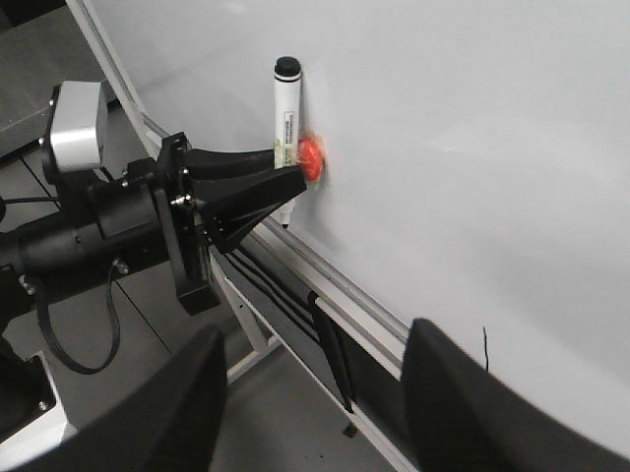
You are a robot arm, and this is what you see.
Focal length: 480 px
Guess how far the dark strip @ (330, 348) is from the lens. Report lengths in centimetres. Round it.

63

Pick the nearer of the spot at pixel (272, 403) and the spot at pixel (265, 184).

spot at pixel (265, 184)

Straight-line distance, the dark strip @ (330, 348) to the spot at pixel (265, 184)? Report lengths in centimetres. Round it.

38

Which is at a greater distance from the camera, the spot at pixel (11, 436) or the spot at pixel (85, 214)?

spot at pixel (11, 436)

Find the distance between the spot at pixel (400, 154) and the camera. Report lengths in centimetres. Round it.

25

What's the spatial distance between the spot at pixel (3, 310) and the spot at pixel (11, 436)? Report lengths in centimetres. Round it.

26

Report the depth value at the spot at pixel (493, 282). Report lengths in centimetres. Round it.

25

